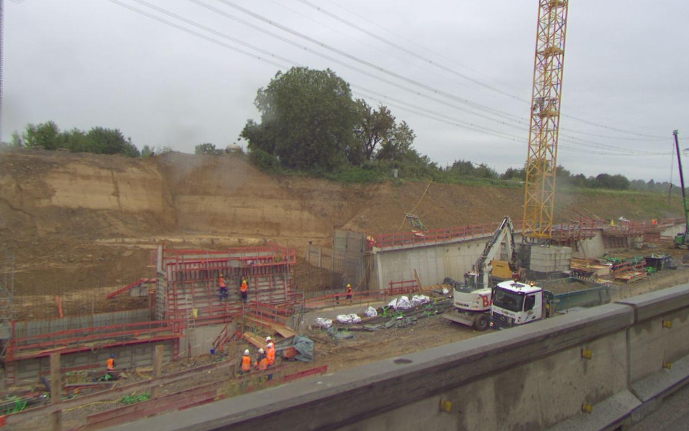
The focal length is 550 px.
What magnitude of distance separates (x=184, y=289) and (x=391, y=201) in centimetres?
3046

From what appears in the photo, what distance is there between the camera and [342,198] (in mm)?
68469

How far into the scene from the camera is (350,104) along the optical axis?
74.1m

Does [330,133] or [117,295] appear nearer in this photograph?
[117,295]

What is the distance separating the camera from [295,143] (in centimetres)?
7540

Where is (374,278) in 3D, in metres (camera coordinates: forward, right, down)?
(50.10, 2.72, 5.42)

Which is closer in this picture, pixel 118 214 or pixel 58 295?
pixel 58 295

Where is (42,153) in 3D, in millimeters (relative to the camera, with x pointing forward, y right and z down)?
(57998, -32861, -6490)

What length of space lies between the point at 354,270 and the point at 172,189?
87.6ft

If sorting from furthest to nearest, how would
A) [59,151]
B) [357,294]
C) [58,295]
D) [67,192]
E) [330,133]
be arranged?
[330,133] → [59,151] → [67,192] → [357,294] → [58,295]

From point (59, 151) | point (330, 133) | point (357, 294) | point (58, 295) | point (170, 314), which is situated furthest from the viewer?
point (330, 133)

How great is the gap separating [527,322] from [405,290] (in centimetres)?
1807

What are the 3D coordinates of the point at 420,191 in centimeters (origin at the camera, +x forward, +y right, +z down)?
(6827, 937, -280)

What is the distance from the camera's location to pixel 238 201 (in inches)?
2590

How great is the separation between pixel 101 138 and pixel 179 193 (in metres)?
20.7

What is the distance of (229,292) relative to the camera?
39128 millimetres

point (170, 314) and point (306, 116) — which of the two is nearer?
point (170, 314)

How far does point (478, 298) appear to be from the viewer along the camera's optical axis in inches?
1416

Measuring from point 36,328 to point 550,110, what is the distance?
4098cm

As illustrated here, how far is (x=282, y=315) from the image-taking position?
40.8 m

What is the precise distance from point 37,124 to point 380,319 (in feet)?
173

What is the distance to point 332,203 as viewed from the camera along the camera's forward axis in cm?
6674

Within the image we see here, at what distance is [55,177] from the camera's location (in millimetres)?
55552
